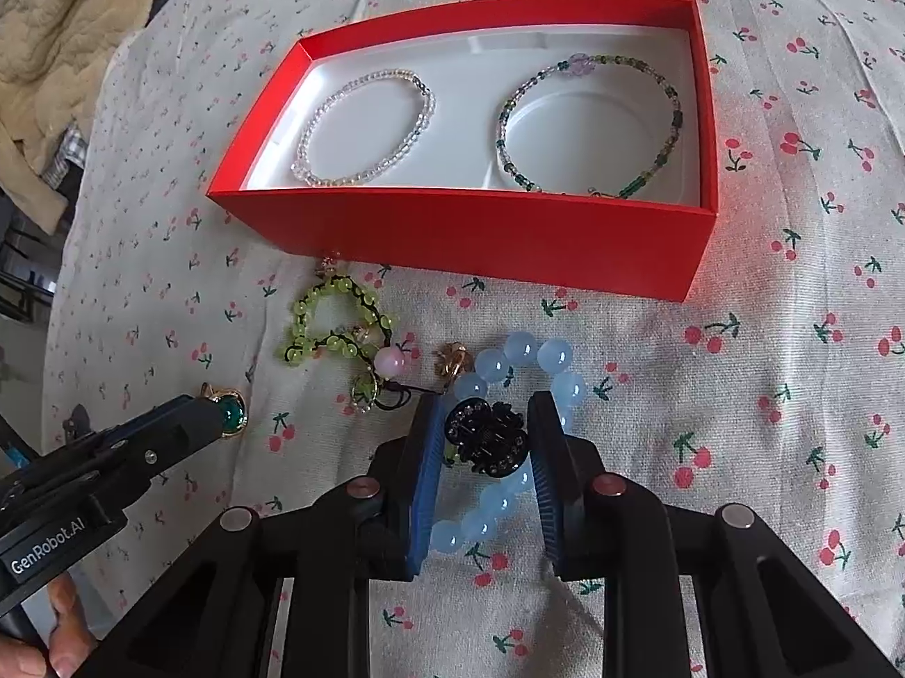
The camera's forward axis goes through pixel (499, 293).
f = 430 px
Give the 3D coordinates of the black hair clip relative to the camera origin, in centimeters, with the axis convention x right, y down, z forward. Answer: (0.0, 4.0, 11.9)
